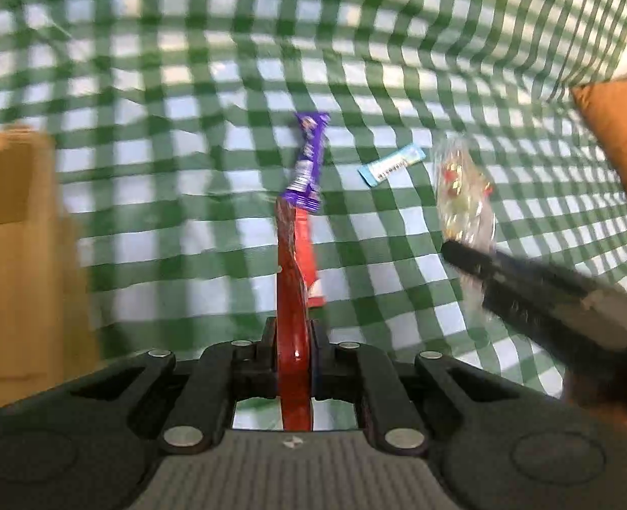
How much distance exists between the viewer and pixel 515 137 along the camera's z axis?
1.781ft

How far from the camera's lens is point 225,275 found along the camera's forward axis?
1.026 feet

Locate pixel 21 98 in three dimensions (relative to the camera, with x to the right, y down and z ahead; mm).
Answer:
(-343, -181, 317)

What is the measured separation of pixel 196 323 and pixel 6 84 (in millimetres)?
386

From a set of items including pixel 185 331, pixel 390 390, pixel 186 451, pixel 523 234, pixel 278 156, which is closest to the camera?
pixel 186 451

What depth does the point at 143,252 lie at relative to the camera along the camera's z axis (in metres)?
0.30

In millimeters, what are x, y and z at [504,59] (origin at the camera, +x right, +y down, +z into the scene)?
(359, -355, 564)

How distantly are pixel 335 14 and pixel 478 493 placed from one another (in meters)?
0.54

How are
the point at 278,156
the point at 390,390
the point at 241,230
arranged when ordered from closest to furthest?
the point at 390,390, the point at 241,230, the point at 278,156

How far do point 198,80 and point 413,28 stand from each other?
0.34 meters

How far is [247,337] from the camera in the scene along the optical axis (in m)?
0.30

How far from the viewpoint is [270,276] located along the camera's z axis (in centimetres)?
32.6

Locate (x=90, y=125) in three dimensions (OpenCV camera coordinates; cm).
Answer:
(-23.5, -13.5, 33.3)

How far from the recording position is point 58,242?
192mm

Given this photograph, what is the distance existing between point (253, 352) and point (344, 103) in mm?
409

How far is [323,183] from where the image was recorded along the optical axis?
0.39 meters

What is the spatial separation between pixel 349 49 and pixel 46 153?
17.36 inches

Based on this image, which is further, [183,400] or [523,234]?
[523,234]

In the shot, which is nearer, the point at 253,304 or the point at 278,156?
the point at 253,304

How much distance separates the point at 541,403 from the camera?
0.07 meters

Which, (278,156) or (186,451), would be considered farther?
(278,156)

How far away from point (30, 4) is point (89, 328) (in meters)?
0.40

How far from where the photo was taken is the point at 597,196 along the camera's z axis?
0.57m
